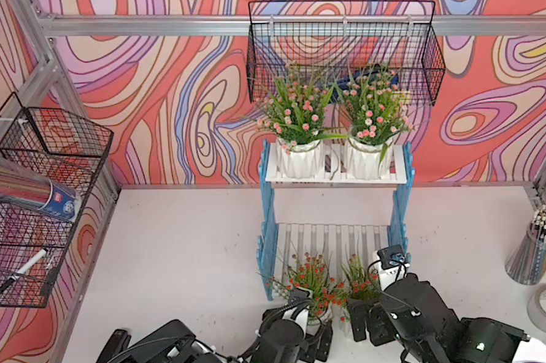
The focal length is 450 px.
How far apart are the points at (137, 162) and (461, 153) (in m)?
0.862
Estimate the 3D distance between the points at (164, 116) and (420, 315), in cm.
83.0
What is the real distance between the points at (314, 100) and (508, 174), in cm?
73.9
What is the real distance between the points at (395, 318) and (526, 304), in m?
0.585
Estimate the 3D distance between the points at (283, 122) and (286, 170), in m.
0.115
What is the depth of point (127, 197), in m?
1.245
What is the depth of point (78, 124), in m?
0.856
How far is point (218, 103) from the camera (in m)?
1.073
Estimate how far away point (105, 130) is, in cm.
86.7
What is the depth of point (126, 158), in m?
1.186
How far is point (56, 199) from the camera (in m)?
0.757
